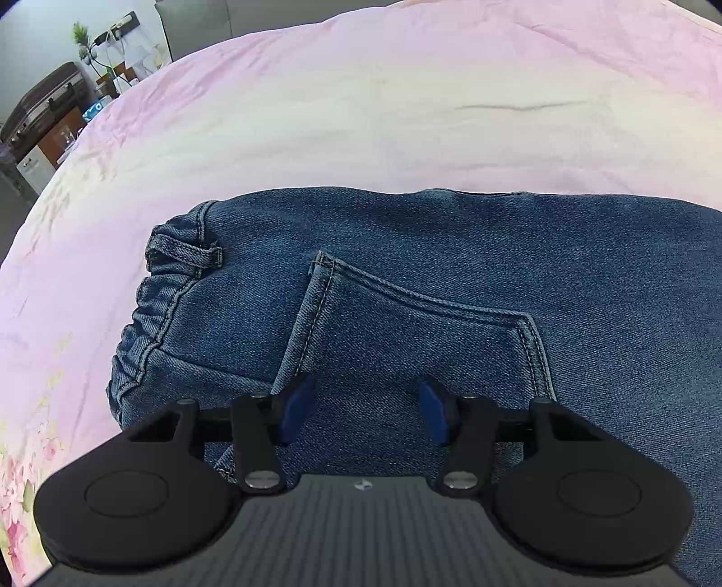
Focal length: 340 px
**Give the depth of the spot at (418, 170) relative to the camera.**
About 0.228 metres

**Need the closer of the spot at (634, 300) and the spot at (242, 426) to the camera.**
The spot at (242, 426)

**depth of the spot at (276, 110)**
About 0.320 metres

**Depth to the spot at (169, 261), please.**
About 0.173 metres

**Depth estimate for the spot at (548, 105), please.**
About 0.243 metres

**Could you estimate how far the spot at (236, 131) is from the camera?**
About 0.318 metres

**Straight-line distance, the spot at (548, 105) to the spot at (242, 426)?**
About 0.342 metres

